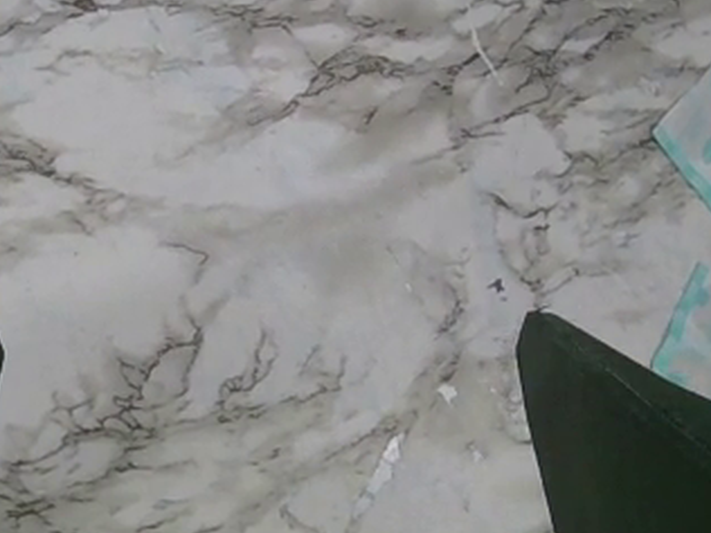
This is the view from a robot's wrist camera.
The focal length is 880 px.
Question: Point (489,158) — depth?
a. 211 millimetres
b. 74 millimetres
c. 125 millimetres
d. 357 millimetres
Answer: d.

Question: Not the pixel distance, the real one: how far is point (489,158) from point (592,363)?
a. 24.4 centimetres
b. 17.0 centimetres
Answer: a.

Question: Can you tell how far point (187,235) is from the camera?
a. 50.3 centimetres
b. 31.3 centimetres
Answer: b.

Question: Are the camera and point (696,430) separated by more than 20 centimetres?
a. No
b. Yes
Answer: a.

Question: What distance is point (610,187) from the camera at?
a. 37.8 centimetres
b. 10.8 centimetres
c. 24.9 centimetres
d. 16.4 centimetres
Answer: a.

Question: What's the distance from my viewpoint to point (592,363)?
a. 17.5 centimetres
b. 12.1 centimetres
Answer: b.

